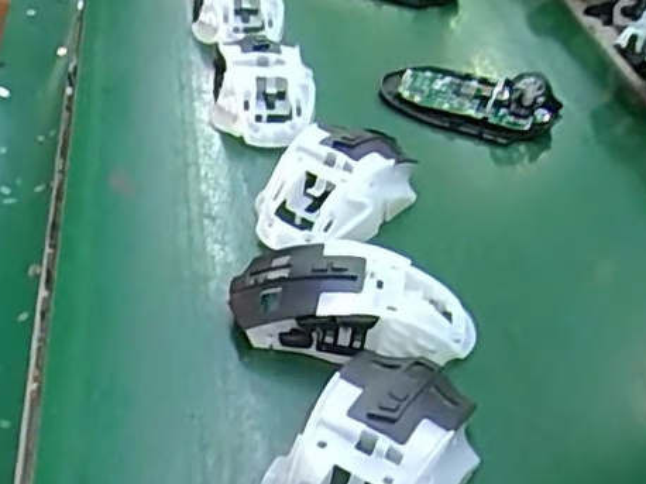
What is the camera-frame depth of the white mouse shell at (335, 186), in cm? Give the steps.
Opposite edges: (255, 197), (416, 196)
Real size across the line of sight ≈ 9.0 cm
Size in the image = √((416 - 255)² + (197 - 196)²) = 161 px
Focal length ≈ 820 px
Distance from the camera = focal length × real size / size in the image = 820 × 9.0 / 161 = 45.8 cm
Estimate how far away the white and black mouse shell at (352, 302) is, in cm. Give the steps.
Opposite edges: (228, 307), (467, 310)
Real size across the line of sight ≈ 11.4 cm
Size in the image = √((467 - 228)² + (310 - 307)²) = 239 px
Distance from the camera = focal length × real size / size in the image = 820 × 11.4 / 239 = 39.1 cm
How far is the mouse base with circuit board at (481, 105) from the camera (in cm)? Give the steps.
Opposite edges: (380, 99), (562, 109)
Real size across the line of sight ≈ 12.2 cm
Size in the image = √((562 - 380)² + (109 - 99)²) = 182 px
Distance from the camera = focal length × real size / size in the image = 820 × 12.2 / 182 = 55.0 cm
